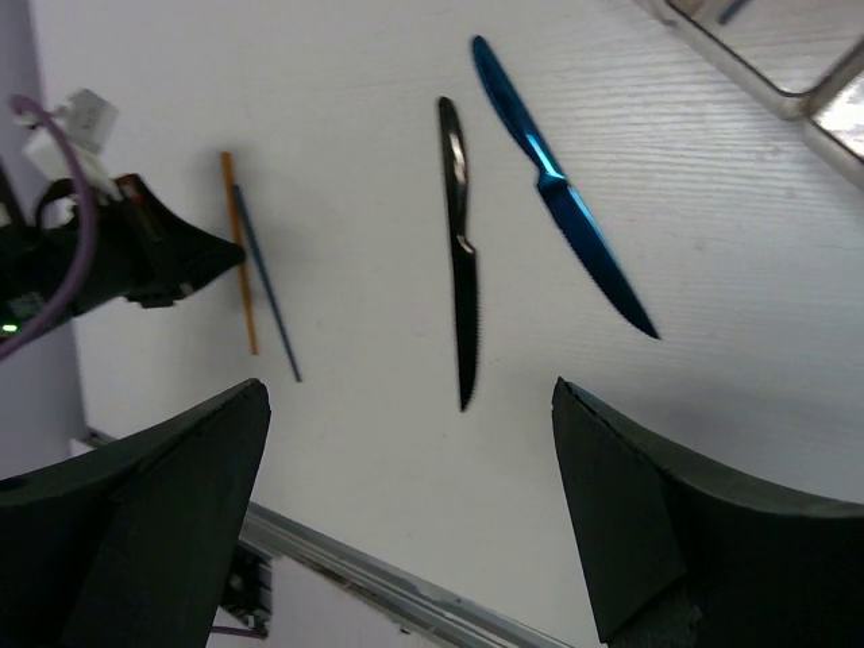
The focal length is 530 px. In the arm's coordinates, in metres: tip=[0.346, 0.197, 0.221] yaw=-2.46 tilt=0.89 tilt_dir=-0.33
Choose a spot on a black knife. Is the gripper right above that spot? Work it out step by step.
Black knife: pixel (454, 155)
Spot straight below the gripper: (609, 312)
Offset right in the picture ≈ -0.108 m
Offset up in the picture ≈ 0.099 m
Picture right, in the arm's axes = (cos(yaw), sin(yaw)) = (cos(-2.46), sin(-2.46)) = (-0.777, -0.630)
Picture up, in the arm's axes = (-sin(yaw), cos(yaw)) = (0.630, -0.777)
Move = offset right × picture right + offset up × picture up = -0.108 × (-0.777, -0.630) + 0.099 × (0.630, -0.777) = (0.146, -0.009) m
Target = tip + move = (0.346, 0.197) + (0.146, -0.009) = (0.492, 0.188) m
Distance to move = √(0.146² + (-0.009)²) = 0.146 m
Lined up (within 0.02 m)? 0.146 ≥ 0.02, so no
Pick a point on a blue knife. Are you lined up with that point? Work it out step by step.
Blue knife: pixel (562, 199)
Spot straight below the gripper: (609, 312)
Offset right in the picture ≈ -0.031 m
Offset up in the picture ≈ 0.068 m
Picture right, in the arm's axes = (cos(yaw), sin(yaw)) = (cos(-2.46), sin(-2.46)) = (-0.777, -0.630)
Picture up, in the arm's axes = (-sin(yaw), cos(yaw)) = (0.630, -0.777)
Move = offset right × picture right + offset up × picture up = -0.031 × (-0.777, -0.630) + 0.068 × (0.630, -0.777) = (0.067, -0.033) m
Target = tip + move = (0.346, 0.197) + (0.067, -0.033) = (0.413, 0.164) m
Distance to move = √(0.067² + (-0.033)²) = 0.075 m
Lined up (within 0.02 m)? 0.075 ≥ 0.02, so no
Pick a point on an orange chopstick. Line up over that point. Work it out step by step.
Orange chopstick: pixel (226, 155)
Spot straight below the gripper: (609, 312)
Offset right in the picture ≈ -0.348 m
Offset up in the picture ≈ 0.119 m
Picture right, in the arm's axes = (cos(yaw), sin(yaw)) = (cos(-2.46), sin(-2.46)) = (-0.777, -0.630)
Picture up, in the arm's axes = (-sin(yaw), cos(yaw)) = (0.630, -0.777)
Move = offset right × picture right + offset up × picture up = -0.348 × (-0.777, -0.630) + 0.119 × (0.630, -0.777) = (0.345, 0.127) m
Target = tip + move = (0.346, 0.197) + (0.345, 0.127) = (0.691, 0.324) m
Distance to move = √(0.345² + 0.127²) = 0.368 m
Lined up before moving (within 0.02 m)? 0.368 ≥ 0.02, so no
